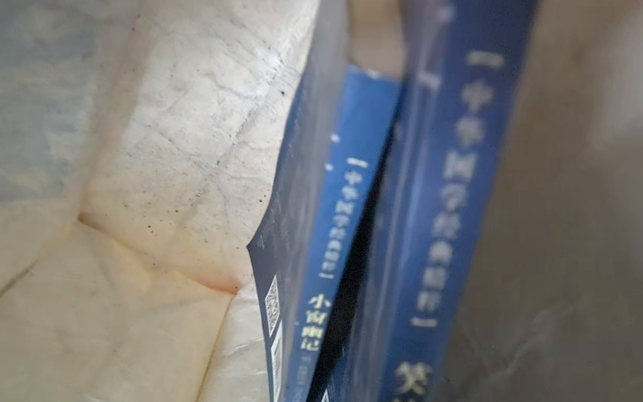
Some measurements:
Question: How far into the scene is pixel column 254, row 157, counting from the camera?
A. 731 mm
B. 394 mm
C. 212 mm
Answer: C.

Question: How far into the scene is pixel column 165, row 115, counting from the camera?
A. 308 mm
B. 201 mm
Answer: B.

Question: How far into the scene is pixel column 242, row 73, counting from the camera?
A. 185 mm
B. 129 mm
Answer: A.

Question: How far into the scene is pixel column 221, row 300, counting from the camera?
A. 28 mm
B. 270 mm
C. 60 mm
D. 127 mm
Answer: B.

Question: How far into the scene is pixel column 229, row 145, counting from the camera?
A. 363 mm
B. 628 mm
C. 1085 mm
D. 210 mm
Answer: D.

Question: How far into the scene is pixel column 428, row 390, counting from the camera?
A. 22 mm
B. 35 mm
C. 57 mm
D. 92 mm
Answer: C.

